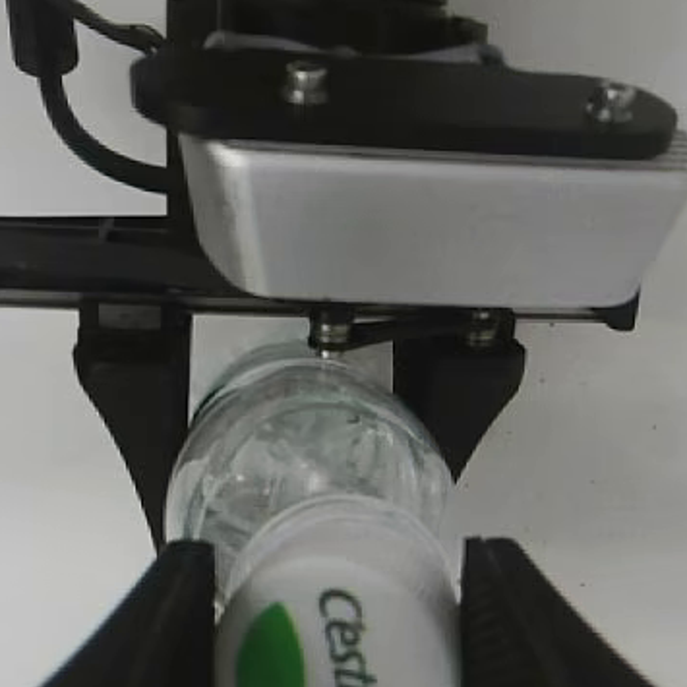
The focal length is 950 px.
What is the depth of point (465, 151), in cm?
13.1
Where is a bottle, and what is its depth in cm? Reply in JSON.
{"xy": [349, 564], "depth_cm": 10.9}
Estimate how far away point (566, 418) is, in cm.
29.4
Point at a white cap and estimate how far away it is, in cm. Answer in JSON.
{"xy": [339, 622], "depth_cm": 10.9}
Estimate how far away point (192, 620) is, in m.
0.100
